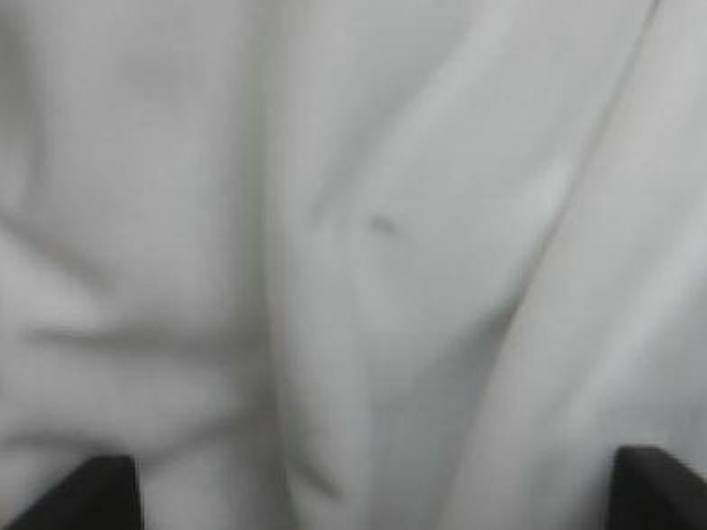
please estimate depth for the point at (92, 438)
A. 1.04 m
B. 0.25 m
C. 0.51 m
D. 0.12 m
D
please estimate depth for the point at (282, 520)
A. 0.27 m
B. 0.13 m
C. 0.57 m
B
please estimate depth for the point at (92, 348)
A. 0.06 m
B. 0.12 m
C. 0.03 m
B
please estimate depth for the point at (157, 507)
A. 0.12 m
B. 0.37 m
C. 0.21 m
A
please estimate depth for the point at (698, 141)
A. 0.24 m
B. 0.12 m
B
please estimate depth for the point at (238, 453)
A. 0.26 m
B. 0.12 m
B
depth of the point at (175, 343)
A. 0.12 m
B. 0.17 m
A
